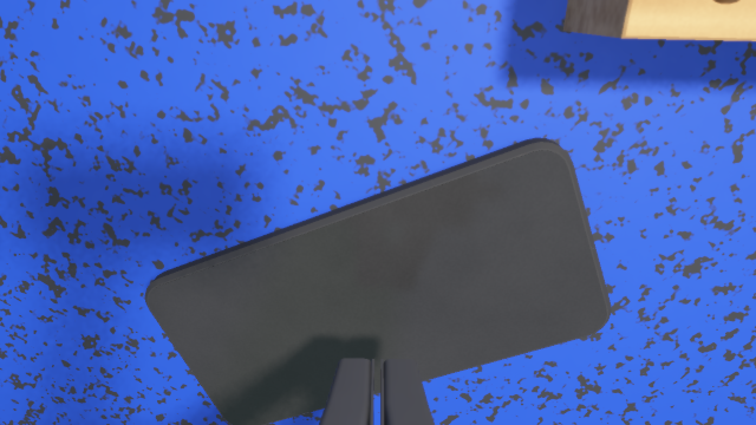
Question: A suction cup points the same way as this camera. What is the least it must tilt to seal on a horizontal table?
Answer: 23 deg.

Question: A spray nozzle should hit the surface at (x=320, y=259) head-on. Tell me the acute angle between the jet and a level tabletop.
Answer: 90 deg.

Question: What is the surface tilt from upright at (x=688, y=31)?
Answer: 88 deg.

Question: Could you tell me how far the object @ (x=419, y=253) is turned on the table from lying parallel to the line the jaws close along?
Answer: 23 deg.

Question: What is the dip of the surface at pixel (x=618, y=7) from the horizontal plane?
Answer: 90 deg.

